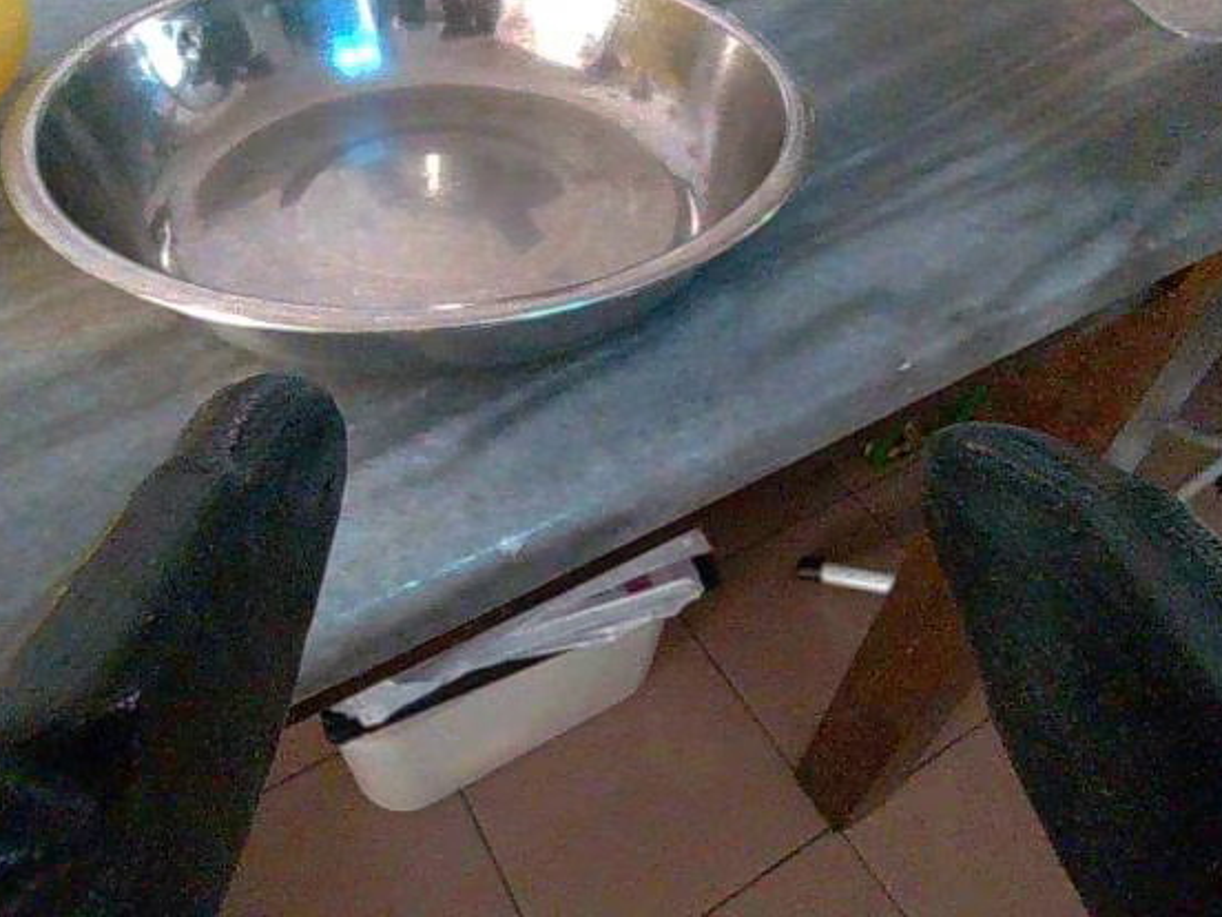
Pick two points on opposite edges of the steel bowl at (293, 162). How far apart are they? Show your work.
Real size ≈ 15.4 cm
Edges: (5, 173), (806, 144)
Apparent size = √((806 - 5)² + (173 - 144)²) = 802 px
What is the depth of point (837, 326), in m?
0.189
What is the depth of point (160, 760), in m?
0.060
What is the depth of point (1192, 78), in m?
0.280
